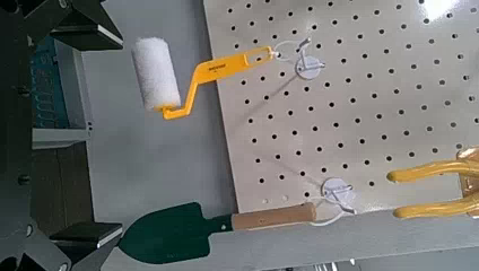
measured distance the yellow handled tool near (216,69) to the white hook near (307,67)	14.0 centimetres.
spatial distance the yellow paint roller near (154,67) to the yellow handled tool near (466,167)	33.0 centimetres.
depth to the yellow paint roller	26.9 centimetres.
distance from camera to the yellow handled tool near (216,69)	28.2 centimetres.
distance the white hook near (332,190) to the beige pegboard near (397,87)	16.4 centimetres.
